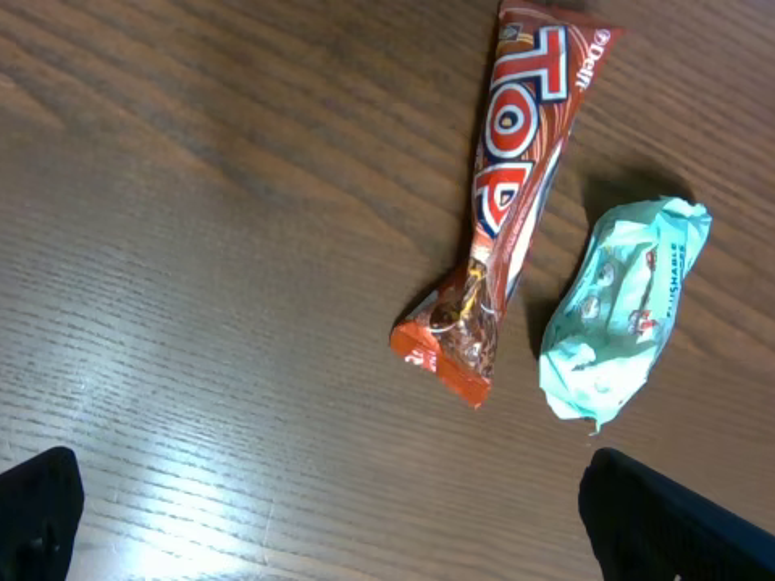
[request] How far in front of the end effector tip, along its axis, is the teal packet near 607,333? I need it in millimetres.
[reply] 139 millimetres
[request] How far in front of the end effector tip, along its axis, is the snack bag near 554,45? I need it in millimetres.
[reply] 166 millimetres
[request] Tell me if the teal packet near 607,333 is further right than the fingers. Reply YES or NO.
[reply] YES
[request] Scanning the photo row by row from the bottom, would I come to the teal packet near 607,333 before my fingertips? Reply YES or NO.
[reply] NO
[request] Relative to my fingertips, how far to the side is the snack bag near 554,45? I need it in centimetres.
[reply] right by 9.2 centimetres
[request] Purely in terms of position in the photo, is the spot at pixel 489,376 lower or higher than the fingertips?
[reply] higher
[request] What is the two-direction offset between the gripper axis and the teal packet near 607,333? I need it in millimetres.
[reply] right by 129 millimetres and down by 52 millimetres
